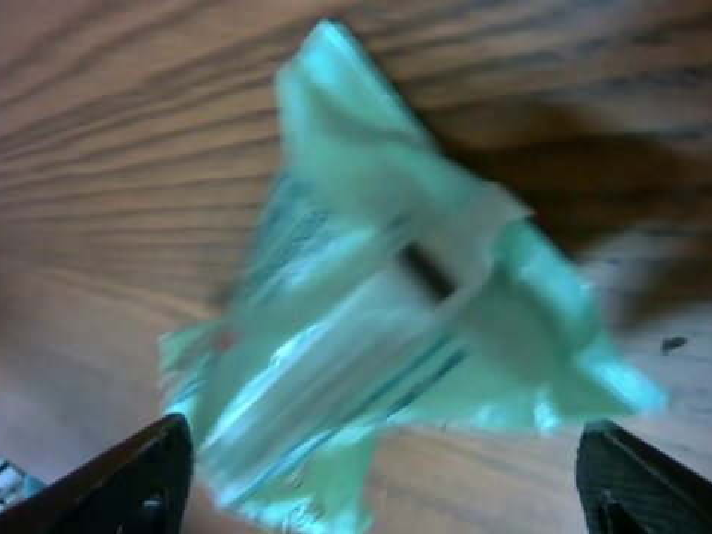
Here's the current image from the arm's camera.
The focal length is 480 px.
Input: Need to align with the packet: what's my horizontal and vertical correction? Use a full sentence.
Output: Aiming the tool tip at the packet without moving forward requires 0.5 cm to the right and 3.1 cm up.
